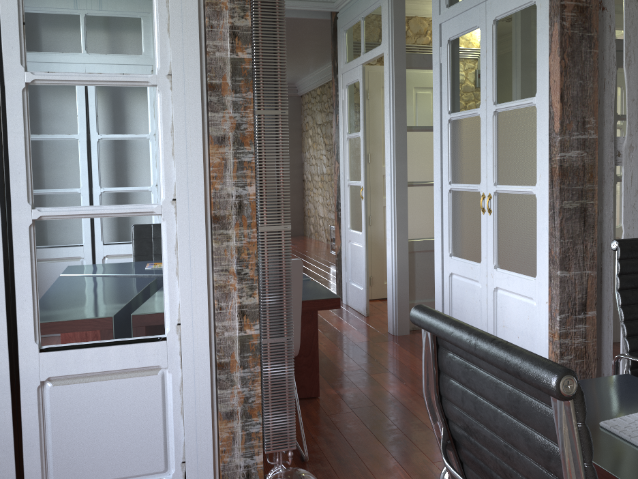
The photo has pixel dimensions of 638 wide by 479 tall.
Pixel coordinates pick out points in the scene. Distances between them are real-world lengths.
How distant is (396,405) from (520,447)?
97.4 inches

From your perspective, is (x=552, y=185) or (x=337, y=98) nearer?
(x=552, y=185)

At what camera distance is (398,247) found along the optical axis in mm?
4636

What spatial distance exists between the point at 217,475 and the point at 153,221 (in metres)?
0.93

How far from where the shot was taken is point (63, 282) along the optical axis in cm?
198

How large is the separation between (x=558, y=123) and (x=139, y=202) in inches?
62.3

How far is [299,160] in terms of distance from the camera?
39.5 feet

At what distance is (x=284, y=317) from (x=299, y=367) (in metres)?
1.38

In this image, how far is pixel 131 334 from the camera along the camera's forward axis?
2061 mm

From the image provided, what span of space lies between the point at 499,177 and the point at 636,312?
4.28 feet

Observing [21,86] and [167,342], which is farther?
[167,342]

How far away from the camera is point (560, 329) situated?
239 cm

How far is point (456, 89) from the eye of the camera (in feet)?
11.8

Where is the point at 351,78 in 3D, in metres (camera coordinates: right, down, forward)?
(0.29, -1.44, 5.34)

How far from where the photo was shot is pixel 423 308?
1128 millimetres

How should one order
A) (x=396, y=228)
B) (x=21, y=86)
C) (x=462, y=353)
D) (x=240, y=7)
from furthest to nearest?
(x=396, y=228) → (x=240, y=7) → (x=21, y=86) → (x=462, y=353)

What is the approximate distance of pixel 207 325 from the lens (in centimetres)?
210

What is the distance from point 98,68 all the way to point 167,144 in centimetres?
33

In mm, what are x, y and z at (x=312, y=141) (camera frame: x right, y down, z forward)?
(-121, -1833, 11226)

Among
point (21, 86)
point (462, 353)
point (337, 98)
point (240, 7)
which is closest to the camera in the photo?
point (462, 353)

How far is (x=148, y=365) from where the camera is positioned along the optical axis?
6.79 feet

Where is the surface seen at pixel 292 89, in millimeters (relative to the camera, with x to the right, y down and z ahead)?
(-530, -2955, 11731)

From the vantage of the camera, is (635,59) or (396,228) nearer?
(635,59)
